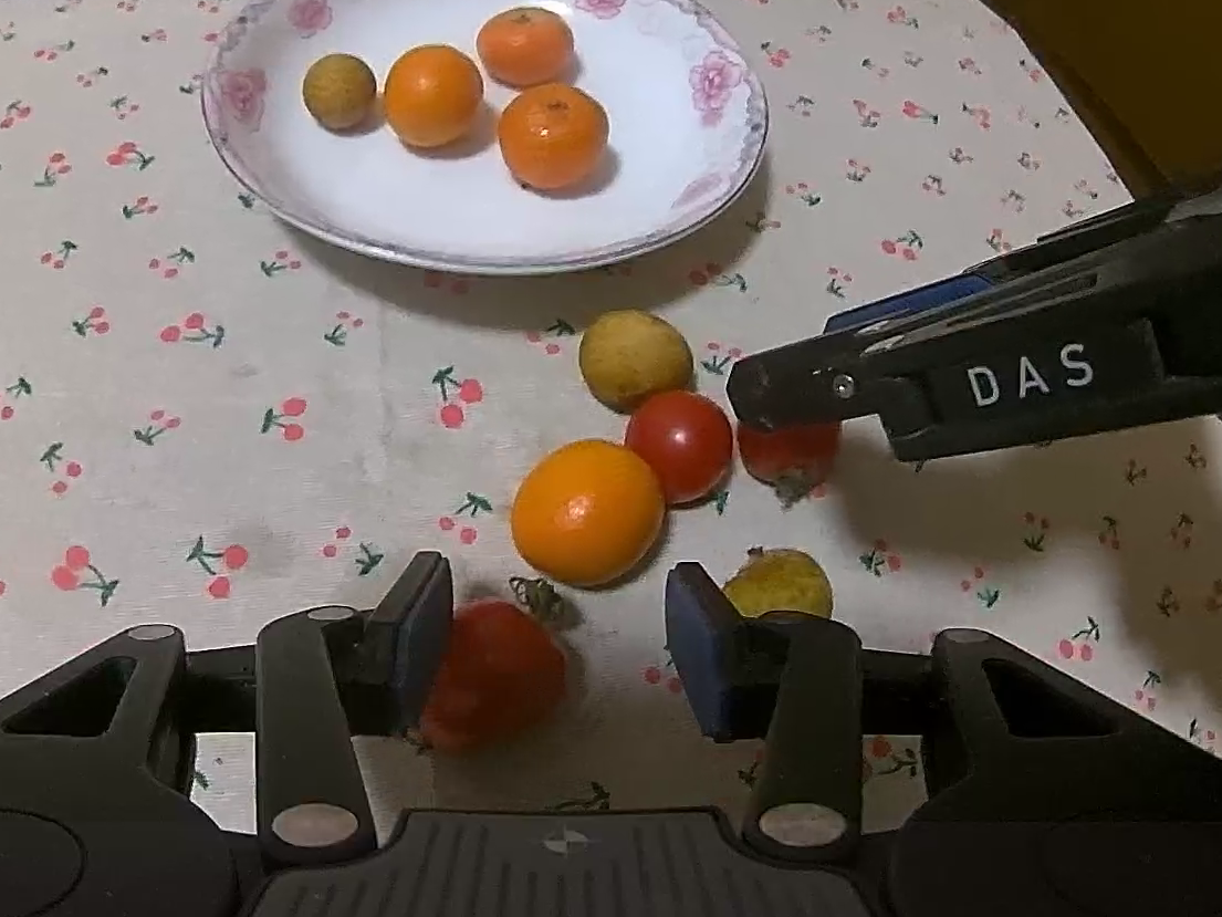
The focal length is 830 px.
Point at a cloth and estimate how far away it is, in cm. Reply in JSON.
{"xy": [47, 396], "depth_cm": 20.5}
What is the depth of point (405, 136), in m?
0.258
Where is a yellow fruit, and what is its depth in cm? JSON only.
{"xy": [630, 356], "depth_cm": 21.5}
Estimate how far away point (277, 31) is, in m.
0.270
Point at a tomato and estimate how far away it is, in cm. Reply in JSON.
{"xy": [679, 430], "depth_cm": 20.5}
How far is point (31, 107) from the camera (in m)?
0.268
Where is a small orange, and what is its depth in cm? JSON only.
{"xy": [587, 511], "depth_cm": 18.5}
